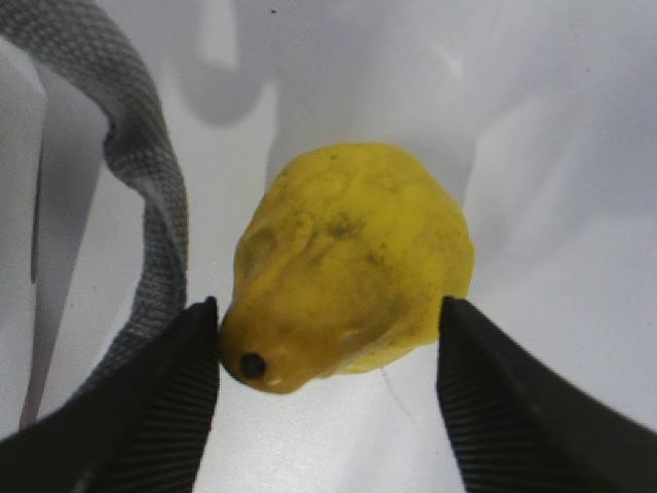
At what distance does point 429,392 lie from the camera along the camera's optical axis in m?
0.202

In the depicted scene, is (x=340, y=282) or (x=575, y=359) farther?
(x=575, y=359)

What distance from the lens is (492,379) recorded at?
8.7 cm

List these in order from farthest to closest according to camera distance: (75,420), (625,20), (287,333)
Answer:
(625,20) > (287,333) > (75,420)

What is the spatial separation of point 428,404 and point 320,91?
0.424 ft

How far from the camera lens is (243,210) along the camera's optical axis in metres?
0.195

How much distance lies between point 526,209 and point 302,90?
93 mm

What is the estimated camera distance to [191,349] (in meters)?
0.098

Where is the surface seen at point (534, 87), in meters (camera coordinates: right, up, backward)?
(0.071, 0.049, -0.178)

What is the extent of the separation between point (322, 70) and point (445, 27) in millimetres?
45

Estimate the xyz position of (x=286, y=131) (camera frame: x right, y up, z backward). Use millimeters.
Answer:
(-16, 35, -187)

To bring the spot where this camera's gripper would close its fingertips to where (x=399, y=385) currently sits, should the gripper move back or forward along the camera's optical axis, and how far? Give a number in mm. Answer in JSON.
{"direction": "forward", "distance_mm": 82}

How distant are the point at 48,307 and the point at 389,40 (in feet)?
0.563

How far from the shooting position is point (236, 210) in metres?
0.195

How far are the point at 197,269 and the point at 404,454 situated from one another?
0.372 ft

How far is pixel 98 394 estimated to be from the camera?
79 mm

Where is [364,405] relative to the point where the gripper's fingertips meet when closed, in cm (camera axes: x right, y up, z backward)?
(1.5, -4.7, -8.5)

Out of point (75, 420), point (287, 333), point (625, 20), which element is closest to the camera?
point (75, 420)

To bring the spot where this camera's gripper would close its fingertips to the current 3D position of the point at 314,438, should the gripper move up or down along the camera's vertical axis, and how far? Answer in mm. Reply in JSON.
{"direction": "down", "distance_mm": 62}

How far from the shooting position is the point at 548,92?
0.178 metres

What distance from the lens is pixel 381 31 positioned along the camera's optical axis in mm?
178

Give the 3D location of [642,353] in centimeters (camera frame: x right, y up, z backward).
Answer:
(11.9, -4.8, -19.4)

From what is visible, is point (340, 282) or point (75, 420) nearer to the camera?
point (75, 420)

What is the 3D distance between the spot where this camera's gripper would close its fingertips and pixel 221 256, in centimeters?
8.9

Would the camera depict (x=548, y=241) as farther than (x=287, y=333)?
Yes

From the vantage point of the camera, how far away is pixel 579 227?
0.611ft

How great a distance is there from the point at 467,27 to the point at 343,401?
15.0cm
